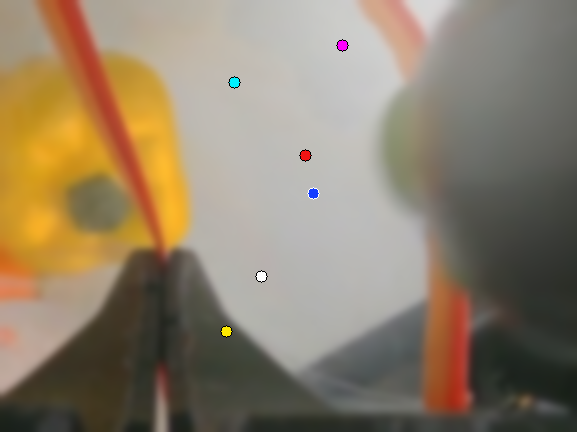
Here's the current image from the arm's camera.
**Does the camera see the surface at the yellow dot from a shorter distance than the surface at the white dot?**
yes

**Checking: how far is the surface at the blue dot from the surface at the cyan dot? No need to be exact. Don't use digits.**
ten centimetres

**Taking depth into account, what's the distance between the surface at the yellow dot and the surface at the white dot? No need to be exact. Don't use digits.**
forty centimetres

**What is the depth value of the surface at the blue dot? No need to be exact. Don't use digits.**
fifty-three centimetres

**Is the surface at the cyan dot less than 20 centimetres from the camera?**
no

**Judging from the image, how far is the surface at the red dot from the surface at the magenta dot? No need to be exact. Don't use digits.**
eight centimetres

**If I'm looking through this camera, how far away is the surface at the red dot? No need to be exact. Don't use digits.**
fifty-two centimetres

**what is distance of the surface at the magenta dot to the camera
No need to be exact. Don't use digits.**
fifty-three centimetres

